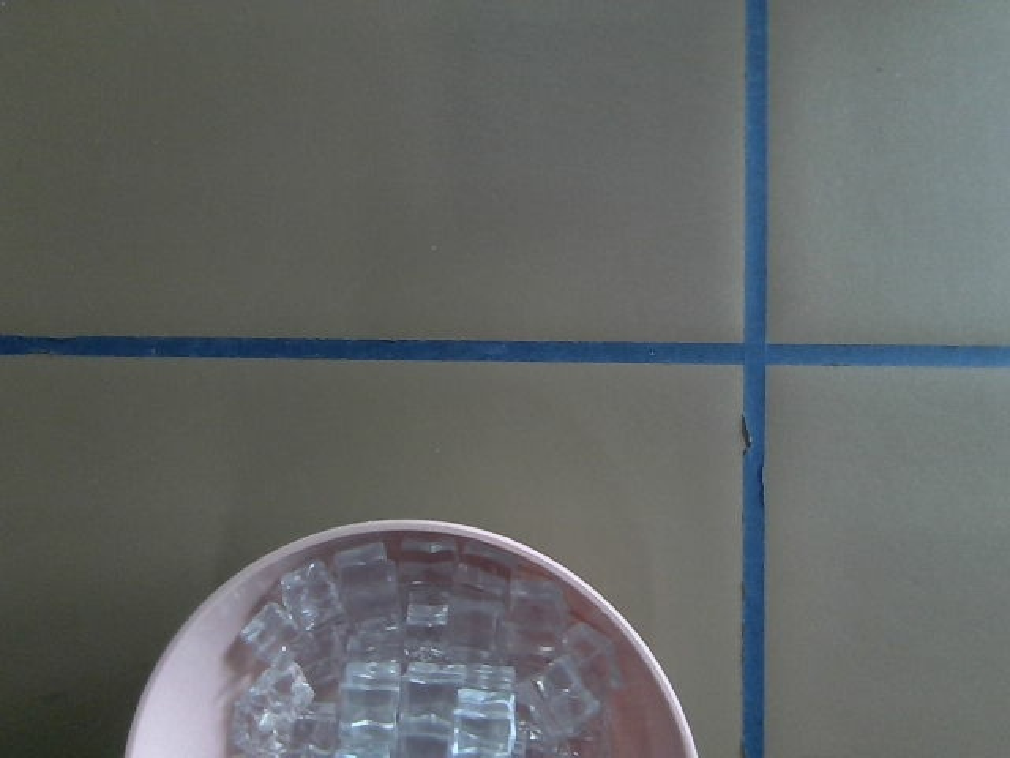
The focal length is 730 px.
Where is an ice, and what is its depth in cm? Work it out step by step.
Location: (310, 596)
Edge pixels: (285, 602), (336, 587)
Span in pixels = sqrt((336 - 285)^2 + (602 - 587)^2) = 53 px
True span: about 2.1 cm
Distance = focal length * true span / span in pixels = 730 * 2.1 / 53 = 28.9 cm
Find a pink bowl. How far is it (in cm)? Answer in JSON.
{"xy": [194, 686], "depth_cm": 28.3}
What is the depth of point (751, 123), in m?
0.35
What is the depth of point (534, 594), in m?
0.30
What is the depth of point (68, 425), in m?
0.36
